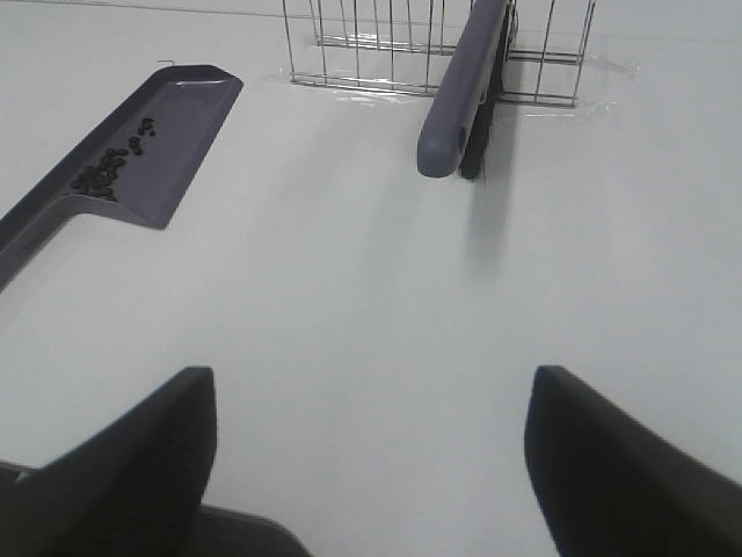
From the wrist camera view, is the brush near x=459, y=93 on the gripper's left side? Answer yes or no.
No
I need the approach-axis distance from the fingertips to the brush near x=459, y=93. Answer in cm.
28.9 centimetres
